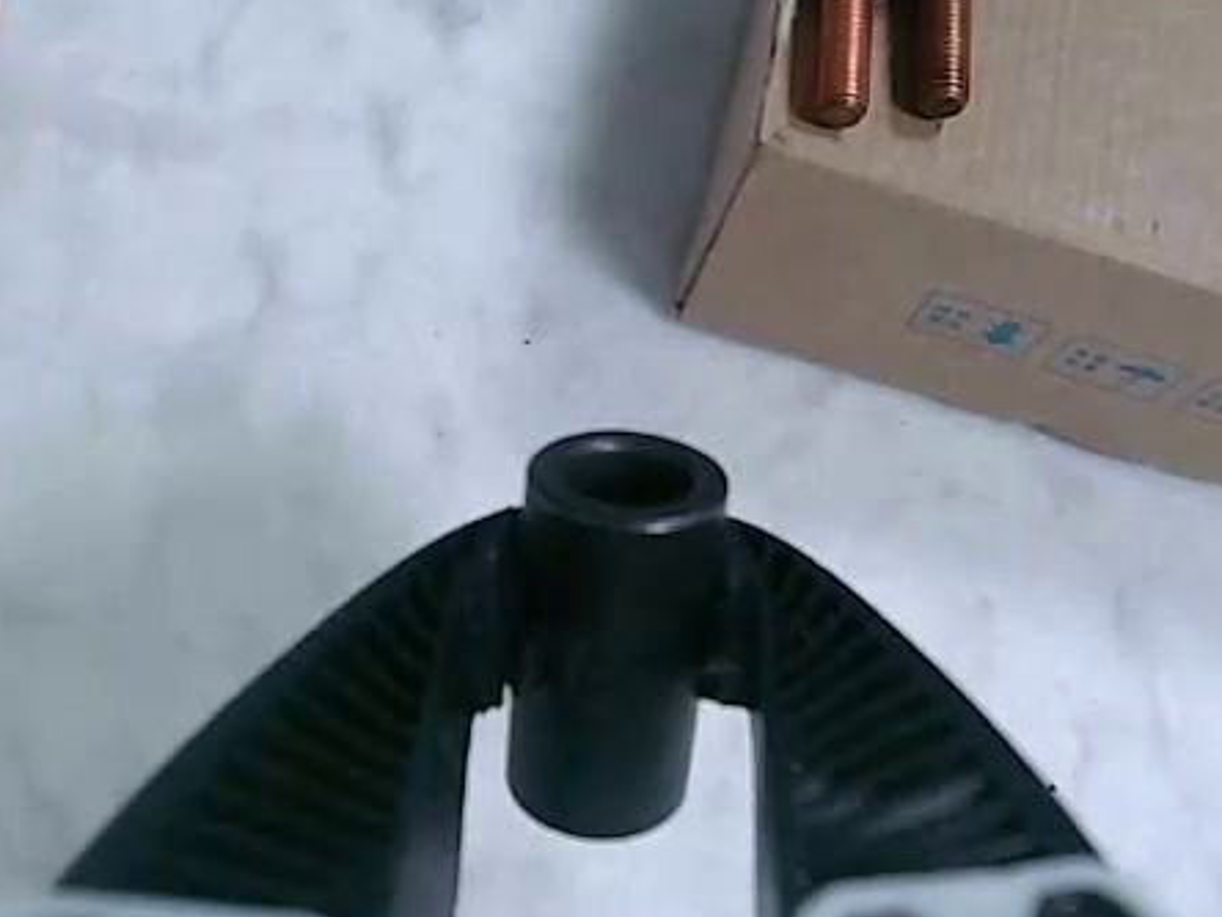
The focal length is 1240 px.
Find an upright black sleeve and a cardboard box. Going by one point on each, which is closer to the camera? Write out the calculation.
Upright black sleeve: pixel (617, 656), depth ~ 11.9 cm
Cardboard box: pixel (1072, 353), depth ~ 18.9 cm
Depths: 11.9 < 18.9
Closer to the camera: upright black sleeve
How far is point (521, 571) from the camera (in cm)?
12.3
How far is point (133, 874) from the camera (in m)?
0.082
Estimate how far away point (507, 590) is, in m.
0.123
